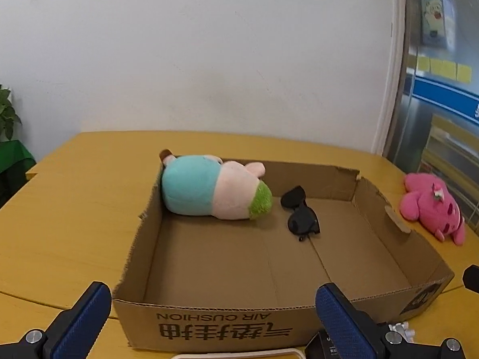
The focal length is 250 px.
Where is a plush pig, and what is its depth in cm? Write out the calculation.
Position in the image: (198, 185)
Endpoints: (161, 180), (270, 194)
Apparent size = √((270 - 161)² + (194 - 180)²) = 110 px
Actual size ≈ 17.3 cm
Distance = focal length · actual size / apparent size = 250 · 17.3 / 110 = 39.3 cm
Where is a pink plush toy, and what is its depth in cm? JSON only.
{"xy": [419, 185], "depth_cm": 53.8}
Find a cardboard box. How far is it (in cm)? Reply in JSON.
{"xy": [202, 283], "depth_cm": 30.6}
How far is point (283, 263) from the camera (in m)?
0.348
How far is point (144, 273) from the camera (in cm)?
28.7
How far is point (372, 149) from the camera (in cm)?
96.0
